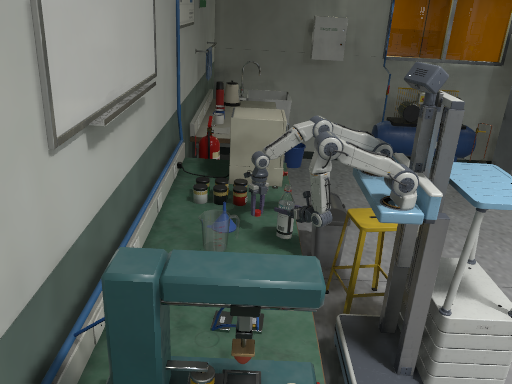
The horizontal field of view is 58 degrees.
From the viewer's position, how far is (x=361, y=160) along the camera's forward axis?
1.70 metres

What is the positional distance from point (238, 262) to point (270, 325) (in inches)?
24.04

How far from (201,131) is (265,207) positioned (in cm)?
147.5

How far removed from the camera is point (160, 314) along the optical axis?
2.984 feet

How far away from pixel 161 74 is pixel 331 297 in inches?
70.75

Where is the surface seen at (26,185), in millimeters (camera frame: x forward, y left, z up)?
(995, 498, 14)

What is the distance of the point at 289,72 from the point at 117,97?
412.3cm

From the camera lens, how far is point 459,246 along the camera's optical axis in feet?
12.67

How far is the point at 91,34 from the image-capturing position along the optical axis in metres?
1.31

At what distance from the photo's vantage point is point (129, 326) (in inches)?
35.59

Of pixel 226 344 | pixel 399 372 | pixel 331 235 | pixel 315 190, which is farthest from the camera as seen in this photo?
pixel 331 235

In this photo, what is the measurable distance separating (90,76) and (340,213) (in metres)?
2.25

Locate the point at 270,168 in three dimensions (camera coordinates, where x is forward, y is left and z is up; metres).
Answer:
(2.545, -0.081, 0.131)

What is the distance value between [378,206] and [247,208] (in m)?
0.73

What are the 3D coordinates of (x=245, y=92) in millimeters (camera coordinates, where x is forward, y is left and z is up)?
(5218, 120, 1133)

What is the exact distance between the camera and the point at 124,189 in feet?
5.82

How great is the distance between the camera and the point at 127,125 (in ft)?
5.84

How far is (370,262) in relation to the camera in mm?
3537

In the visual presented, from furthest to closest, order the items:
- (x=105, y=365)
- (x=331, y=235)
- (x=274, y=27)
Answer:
(x=274, y=27)
(x=331, y=235)
(x=105, y=365)

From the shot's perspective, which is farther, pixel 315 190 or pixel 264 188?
pixel 264 188

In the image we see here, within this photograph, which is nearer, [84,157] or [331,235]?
[84,157]

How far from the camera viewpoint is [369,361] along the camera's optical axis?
7.303 ft

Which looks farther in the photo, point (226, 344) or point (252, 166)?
point (252, 166)
